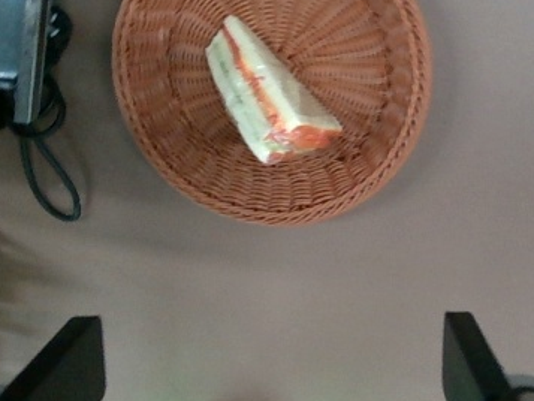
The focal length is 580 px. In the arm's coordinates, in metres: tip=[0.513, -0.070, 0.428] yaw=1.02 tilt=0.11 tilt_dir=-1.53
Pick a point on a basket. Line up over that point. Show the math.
Basket: at (365, 3)
Where the gripper would land: (375, 85)
Error right in the picture ≈ -0.009 m
Error up in the picture ≈ 0.079 m
Picture right, in the arm's axes = (cos(yaw), sin(yaw)) = (cos(1.02), sin(1.02)) = (0.523, 0.852)
Picture up, in the arm's axes = (-sin(yaw), cos(yaw)) = (-0.852, 0.523)
Move = error right · picture right + error up · picture up = -0.009 · (0.523, 0.852) + 0.079 · (-0.852, 0.523) = (-0.072, 0.034) m
Goal = tip + move = (0.513, -0.070) + (-0.072, 0.034) = (0.441, -0.036) m
Distance to move = √((-0.072)² + 0.034²) = 0.080 m
Lined up before the move (within 0.02 m)? 0.080 ≥ 0.02, so no
